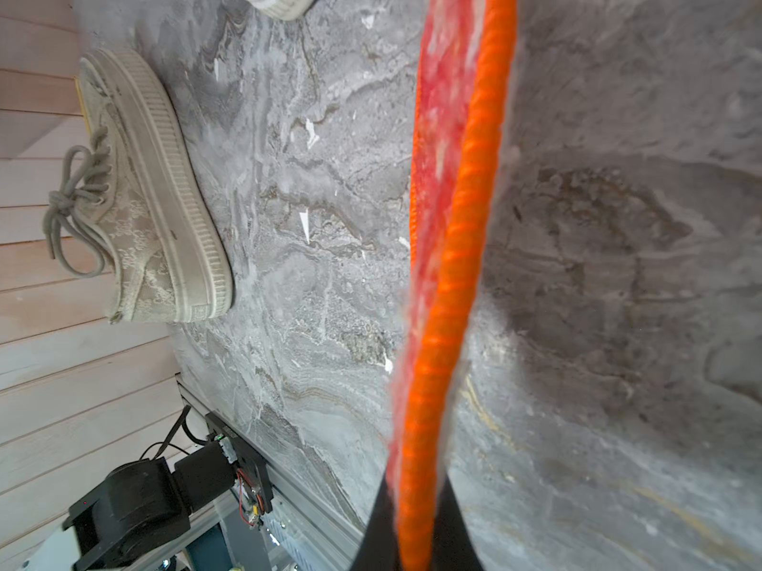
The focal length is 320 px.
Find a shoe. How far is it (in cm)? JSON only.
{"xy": [128, 205], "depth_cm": 26.6}
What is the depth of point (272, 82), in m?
0.185
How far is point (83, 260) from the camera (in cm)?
53.6
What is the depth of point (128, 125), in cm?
27.4
